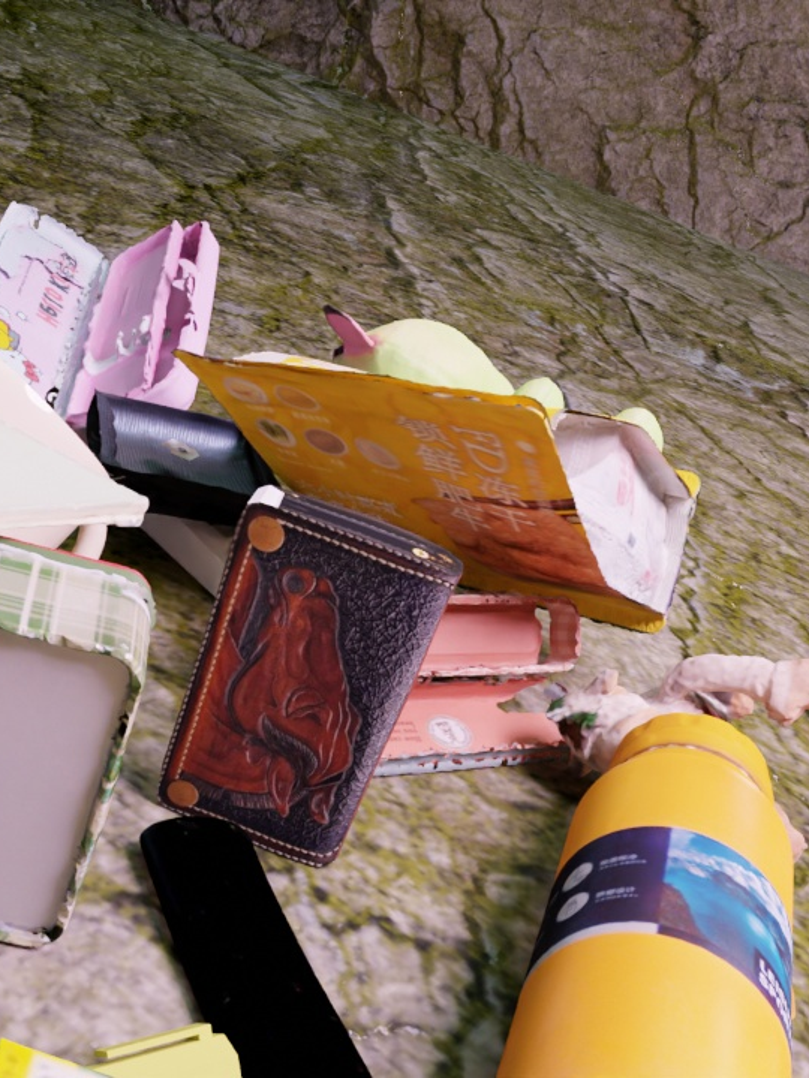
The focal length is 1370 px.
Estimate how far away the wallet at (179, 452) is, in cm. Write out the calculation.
Endpoints: (85, 439), (273, 478)
True span ≈ 9.4 cm
Span in the image = √((273 − 85)² + (478 − 439)²) = 192 px
Distance = focal length × true span ÷ span in the image = 1370 × 9.4 ÷ 192 = 67.1 cm
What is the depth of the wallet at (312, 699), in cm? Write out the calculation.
Endpoints: (363, 514), (230, 823)
True span ≈ 11.4 cm
Span in the image = √((363 − 230)² + (823 − 514)²) = 336 px
Distance = focal length × true span ÷ span in the image = 1370 × 11.4 ÷ 336 = 46.5 cm
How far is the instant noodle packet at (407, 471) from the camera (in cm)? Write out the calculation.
Endpoints: (180, 357), (698, 488)
True span ≈ 23.2 cm
Span in the image = √((698 − 180)² + (488 − 357)²) = 534 px
Distance = focal length × true span ÷ span in the image = 1370 × 23.2 ÷ 534 = 59.5 cm
